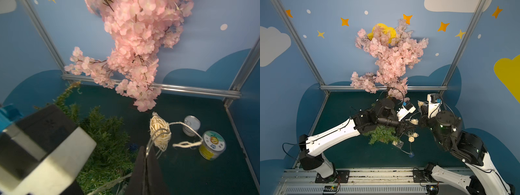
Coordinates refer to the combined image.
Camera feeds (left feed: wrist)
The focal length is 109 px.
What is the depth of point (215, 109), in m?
0.68
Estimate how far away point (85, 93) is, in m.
0.86
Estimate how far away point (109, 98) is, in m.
0.80
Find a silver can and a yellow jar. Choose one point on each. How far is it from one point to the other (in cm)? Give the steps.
Silver can: at (191, 124), depth: about 54.8 cm
Yellow jar: at (211, 145), depth: about 44.5 cm
Gap in the image plane: about 6.0 cm
Depth gap = 54.8 - 44.5 = 10.3 cm
Distance = sqrt(gap in the image plane^2 + depth gap^2) = sqrt(6.0^2 + 10.3^2) = 11.9 cm
